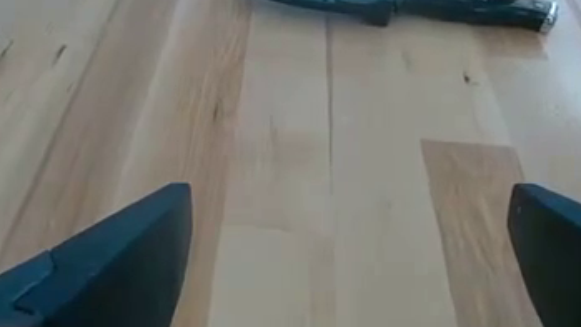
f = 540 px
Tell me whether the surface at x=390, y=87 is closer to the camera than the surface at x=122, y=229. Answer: no
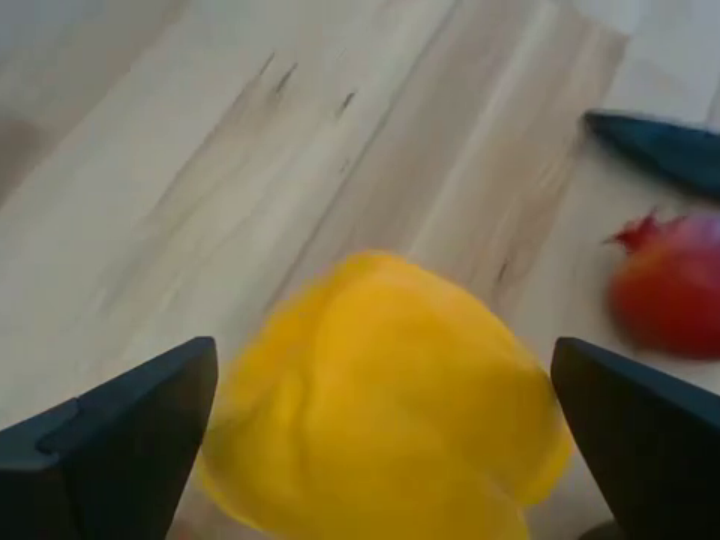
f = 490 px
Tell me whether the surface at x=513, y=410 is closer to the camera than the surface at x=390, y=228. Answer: yes
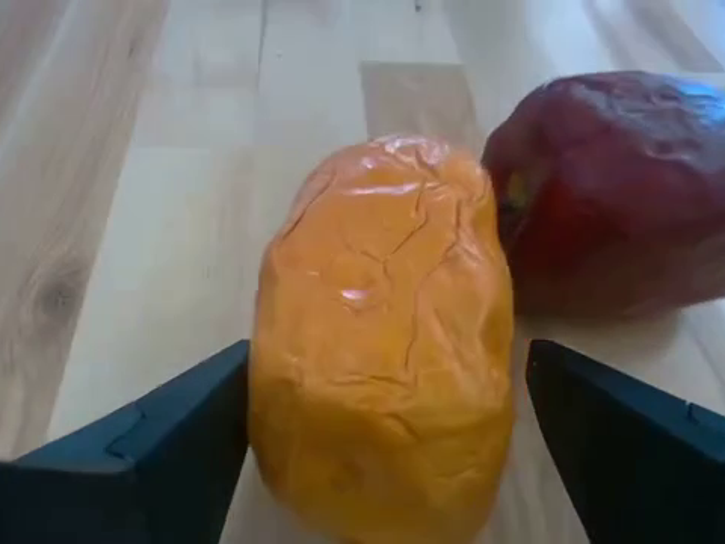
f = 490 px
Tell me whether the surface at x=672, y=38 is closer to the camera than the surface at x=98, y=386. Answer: no
